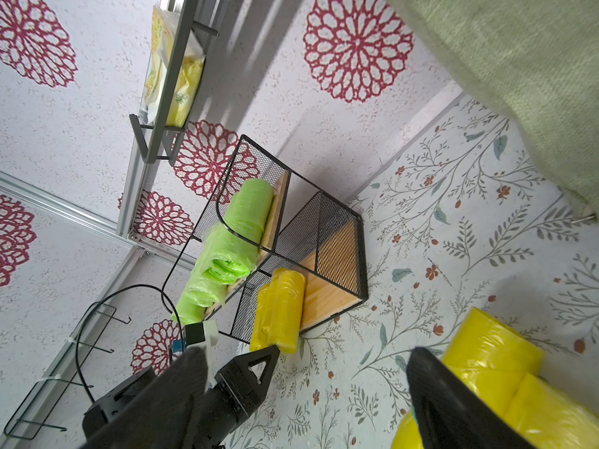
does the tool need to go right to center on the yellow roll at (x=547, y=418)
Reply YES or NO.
YES.
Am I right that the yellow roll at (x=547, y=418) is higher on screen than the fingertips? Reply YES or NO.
NO.
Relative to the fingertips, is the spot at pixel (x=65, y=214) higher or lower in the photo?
Higher.
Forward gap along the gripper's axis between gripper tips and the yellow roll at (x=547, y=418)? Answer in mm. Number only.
16
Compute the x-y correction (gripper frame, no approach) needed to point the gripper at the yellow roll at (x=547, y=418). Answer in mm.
right: 131 / down: 64
